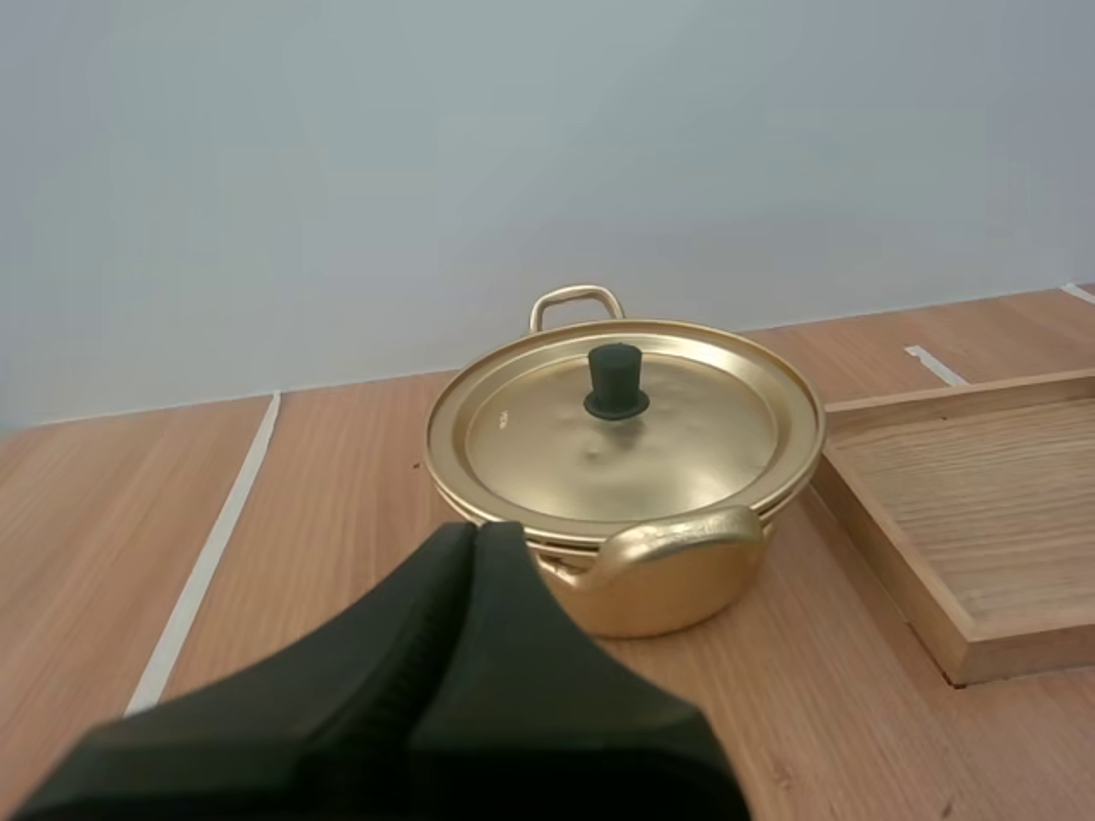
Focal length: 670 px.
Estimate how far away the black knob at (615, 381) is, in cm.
27.8
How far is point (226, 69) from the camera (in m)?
0.38
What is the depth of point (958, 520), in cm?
30.7
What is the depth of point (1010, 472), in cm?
33.1
